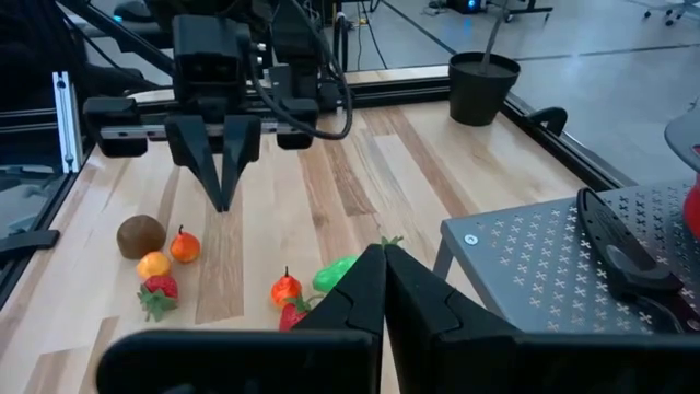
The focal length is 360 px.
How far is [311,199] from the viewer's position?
1.586 ft

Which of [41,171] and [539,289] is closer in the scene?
[539,289]

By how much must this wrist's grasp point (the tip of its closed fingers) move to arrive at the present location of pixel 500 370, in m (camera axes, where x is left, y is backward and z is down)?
(-0.006, 0.071, 0.000)

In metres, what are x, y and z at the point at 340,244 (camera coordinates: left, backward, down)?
(0.012, -0.422, 0.054)

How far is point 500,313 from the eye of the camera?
0.204m

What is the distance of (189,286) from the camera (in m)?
0.373

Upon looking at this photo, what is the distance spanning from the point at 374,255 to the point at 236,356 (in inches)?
2.45

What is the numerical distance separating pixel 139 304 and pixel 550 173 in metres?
0.569

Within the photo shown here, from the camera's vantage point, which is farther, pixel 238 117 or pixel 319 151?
pixel 319 151

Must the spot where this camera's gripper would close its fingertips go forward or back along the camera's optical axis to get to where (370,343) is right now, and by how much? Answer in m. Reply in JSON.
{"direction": "back", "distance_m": 0.073}

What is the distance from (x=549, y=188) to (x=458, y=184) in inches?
5.12

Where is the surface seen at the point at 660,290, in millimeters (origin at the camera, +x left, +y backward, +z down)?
(-174, -199, 52)

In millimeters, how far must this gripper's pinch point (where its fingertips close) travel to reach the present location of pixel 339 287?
36

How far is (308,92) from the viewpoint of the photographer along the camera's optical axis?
0.644 meters

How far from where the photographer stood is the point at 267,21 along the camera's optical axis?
1.254ft

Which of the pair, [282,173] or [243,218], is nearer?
[243,218]

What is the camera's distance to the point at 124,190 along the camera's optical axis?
1.611 feet

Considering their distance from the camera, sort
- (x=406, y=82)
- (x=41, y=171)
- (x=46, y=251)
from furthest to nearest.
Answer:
(x=406, y=82) > (x=41, y=171) > (x=46, y=251)

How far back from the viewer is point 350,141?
59.9 centimetres

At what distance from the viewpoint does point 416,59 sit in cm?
329.7

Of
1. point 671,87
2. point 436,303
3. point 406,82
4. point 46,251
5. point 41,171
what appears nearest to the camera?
point 436,303

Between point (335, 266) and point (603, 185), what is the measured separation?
0.399 m

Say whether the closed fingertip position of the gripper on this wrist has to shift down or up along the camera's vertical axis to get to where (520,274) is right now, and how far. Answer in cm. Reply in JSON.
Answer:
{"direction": "down", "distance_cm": 2.9}

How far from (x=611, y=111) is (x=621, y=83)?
616mm

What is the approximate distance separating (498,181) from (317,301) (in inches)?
12.83

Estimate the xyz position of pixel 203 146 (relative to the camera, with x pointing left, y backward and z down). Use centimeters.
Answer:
(11.6, -28.1, -4.2)

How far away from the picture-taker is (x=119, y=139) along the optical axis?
0.963 ft
